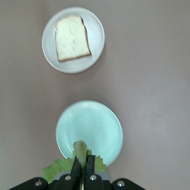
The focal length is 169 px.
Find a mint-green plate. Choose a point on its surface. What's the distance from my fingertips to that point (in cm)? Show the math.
Where the fingertips would meet: pixel (85, 166), depth ≈ 16.4 cm
Mint-green plate: pixel (105, 125), depth ≈ 49.5 cm
Forward = object depth − fingertip depth = 49.5 − 16.4 = 33.1 cm
Right of the fingertips ≈ 3.5 cm
Down from the fingertips ≈ 0.1 cm
Straight-line distance = √(forward² + right² + down²) = √(33.1² + 3.5² + 0.1²) = 33.3 cm
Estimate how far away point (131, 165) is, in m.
0.49
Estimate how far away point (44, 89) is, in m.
0.55
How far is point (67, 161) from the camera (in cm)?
17.2
